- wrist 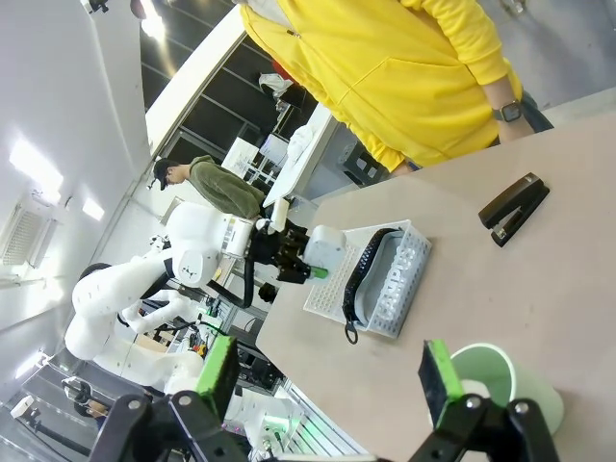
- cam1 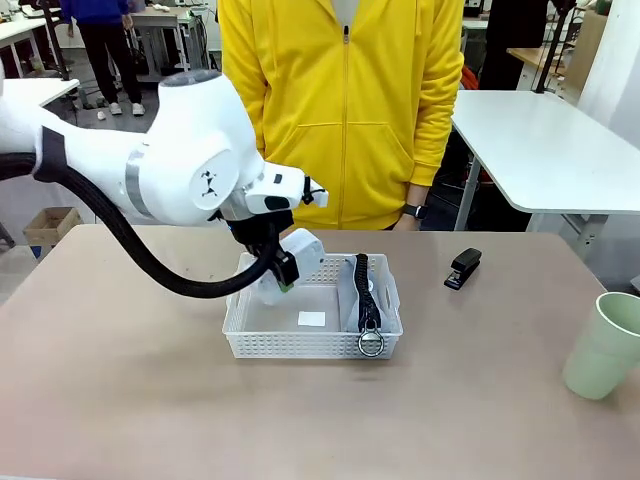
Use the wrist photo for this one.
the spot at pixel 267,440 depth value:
96.7 cm
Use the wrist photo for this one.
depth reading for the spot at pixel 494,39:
49.7 cm
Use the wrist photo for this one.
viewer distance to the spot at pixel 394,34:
56.8 cm
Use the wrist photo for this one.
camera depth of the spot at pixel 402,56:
60.0 cm
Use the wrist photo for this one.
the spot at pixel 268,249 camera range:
65.7 cm
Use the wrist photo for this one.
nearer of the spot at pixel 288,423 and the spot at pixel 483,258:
the spot at pixel 483,258
